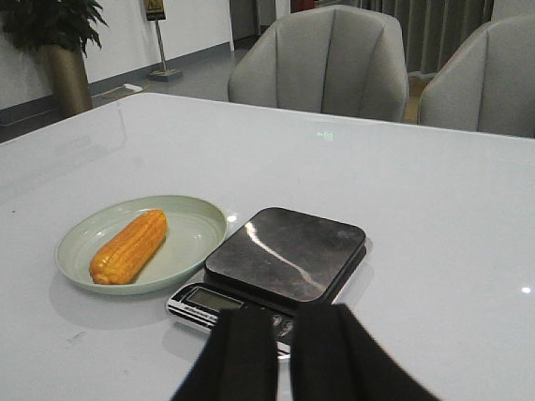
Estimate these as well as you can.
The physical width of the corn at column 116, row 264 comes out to 43 millimetres.
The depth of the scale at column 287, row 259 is 469 millimetres.
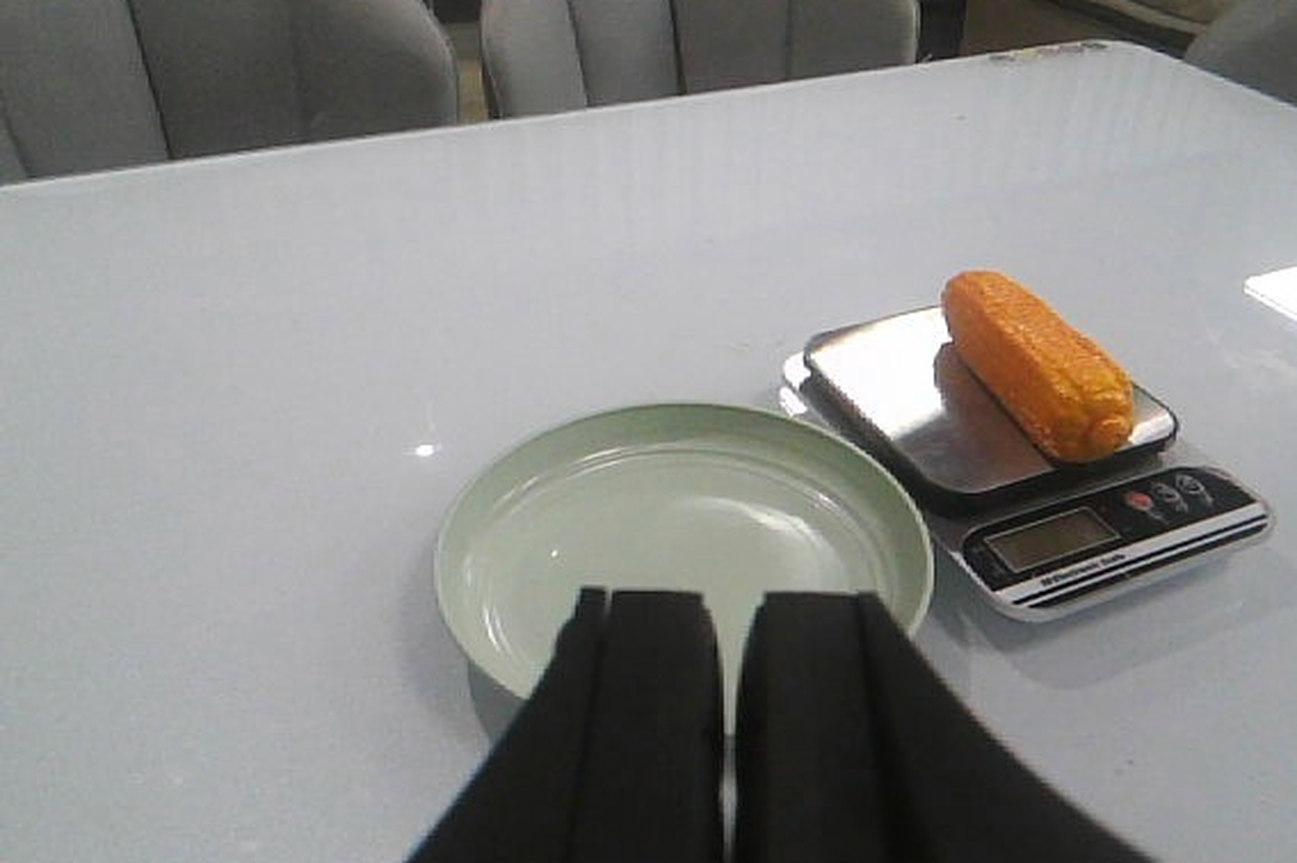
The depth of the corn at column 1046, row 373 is 479 millimetres.
